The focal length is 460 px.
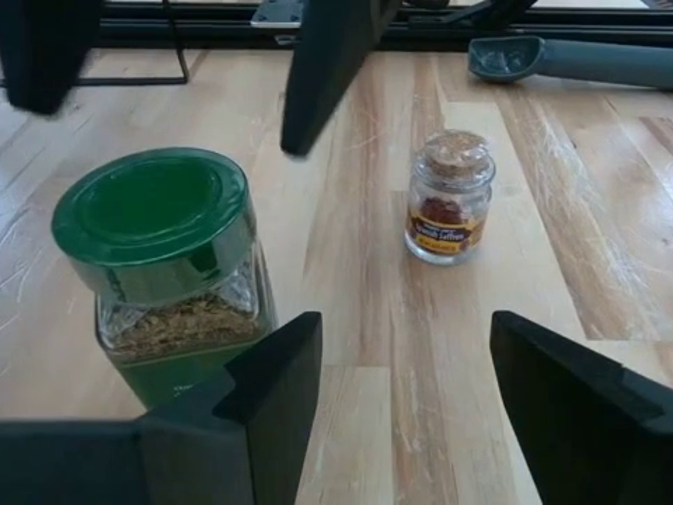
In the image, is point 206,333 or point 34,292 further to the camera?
point 34,292

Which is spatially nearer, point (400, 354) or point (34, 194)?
point (400, 354)

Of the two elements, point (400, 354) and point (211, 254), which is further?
point (400, 354)

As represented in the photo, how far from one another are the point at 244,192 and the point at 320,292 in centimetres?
12.3

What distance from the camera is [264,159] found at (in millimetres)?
317

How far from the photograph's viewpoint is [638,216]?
25.8 cm

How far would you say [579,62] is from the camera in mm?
360

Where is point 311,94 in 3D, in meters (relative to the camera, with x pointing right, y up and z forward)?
(-0.005, 0.032, 0.094)

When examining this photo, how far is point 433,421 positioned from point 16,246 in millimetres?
243

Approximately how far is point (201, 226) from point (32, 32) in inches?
2.16

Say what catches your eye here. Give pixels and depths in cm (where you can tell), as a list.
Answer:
- small clear-tan jar (449, 197)
- desk (649, 240): 24.3 cm
- green jar (171, 260): 9.9 cm

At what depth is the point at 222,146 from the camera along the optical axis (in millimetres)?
331

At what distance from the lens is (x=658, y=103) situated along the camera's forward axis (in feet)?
1.159

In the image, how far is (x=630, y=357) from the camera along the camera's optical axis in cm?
19.2

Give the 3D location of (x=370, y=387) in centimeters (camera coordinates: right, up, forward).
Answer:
(1.5, -5.7, 19.0)

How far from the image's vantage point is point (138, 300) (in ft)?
0.338

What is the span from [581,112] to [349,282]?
0.254 meters

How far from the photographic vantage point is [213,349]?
12.0 cm
